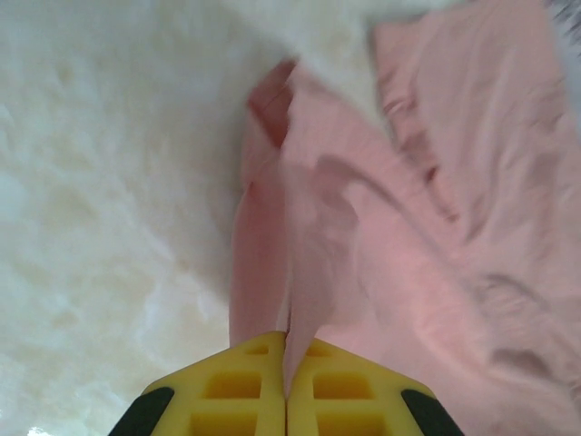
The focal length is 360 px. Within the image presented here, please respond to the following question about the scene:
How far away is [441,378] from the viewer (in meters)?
0.339

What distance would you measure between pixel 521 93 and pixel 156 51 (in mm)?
395

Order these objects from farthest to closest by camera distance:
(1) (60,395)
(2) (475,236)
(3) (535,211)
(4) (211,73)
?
(3) (535,211), (2) (475,236), (4) (211,73), (1) (60,395)

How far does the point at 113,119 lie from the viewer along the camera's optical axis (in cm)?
24.1

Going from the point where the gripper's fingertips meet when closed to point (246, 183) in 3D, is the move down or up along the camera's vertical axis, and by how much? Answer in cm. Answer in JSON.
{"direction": "up", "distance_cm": 6.3}

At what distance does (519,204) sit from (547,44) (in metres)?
0.203

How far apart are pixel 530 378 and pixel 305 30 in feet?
1.385

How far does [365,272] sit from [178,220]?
0.166 metres

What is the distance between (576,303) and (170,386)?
0.515m

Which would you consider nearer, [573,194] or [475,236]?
[475,236]

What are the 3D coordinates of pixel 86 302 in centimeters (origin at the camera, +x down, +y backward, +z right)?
(5.3, -22.8, -12.7)

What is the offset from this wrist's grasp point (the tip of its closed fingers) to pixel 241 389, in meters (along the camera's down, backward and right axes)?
(0.000, 0.021, -0.010)

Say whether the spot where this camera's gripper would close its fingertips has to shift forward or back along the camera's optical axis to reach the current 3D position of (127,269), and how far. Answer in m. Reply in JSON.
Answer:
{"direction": "forward", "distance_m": 0.146}

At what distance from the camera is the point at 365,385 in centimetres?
6.8

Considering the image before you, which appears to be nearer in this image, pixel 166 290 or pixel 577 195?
pixel 166 290

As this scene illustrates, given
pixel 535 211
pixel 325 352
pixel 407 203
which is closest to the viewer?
pixel 325 352

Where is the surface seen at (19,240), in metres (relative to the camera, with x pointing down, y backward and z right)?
(0.012, -0.215, -0.161)

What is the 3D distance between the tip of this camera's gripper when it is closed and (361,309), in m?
0.231

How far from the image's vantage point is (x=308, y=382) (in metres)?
0.067

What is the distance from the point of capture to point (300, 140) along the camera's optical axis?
290 millimetres

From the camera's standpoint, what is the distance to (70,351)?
0.731 feet

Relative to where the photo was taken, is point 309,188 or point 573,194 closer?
point 309,188

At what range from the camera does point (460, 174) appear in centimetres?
36.3

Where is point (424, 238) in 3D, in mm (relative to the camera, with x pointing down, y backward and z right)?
(17, -341, 134)

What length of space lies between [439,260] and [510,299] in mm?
110

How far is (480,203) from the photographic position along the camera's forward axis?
14.63 inches

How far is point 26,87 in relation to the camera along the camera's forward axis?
0.221 m
